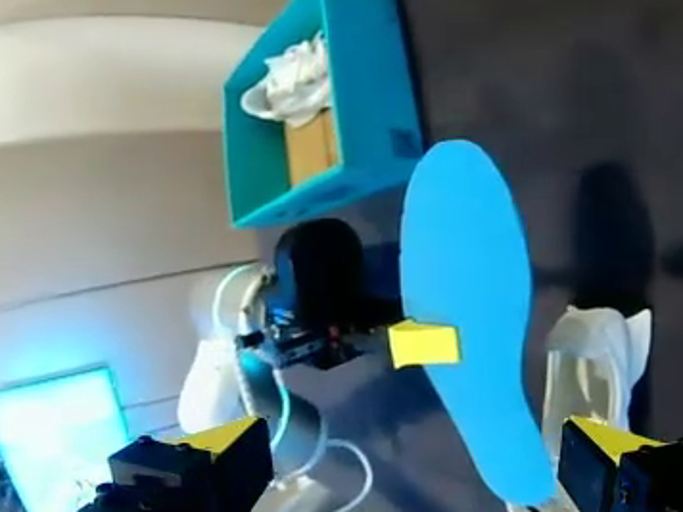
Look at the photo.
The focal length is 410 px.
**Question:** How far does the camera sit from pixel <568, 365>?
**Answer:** By my estimate, pixel <568, 365> is 327 millimetres from the camera.

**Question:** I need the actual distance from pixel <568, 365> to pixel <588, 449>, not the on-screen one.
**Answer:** The direct distance between pixel <568, 365> and pixel <588, 449> works out to 293 millimetres.

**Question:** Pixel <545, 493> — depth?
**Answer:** Pixel <545, 493> sits 227 millimetres from the camera.

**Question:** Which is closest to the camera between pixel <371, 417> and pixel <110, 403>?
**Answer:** In this photo, of pixel <371, 417> and pixel <110, 403>, the one closer to the camera is pixel <371, 417>.

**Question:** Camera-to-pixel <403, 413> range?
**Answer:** Pixel <403, 413> sits 628 millimetres from the camera.

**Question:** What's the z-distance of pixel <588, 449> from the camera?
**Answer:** Seen from the camera, pixel <588, 449> lies at a depth of 81 millimetres.

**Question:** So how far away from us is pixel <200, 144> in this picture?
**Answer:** Along the camera's viewing axis, pixel <200, 144> is 1671 millimetres out.

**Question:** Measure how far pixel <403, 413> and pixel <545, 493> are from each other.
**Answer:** The real-world distance between pixel <403, 413> and pixel <545, 493> is approximately 413 millimetres.

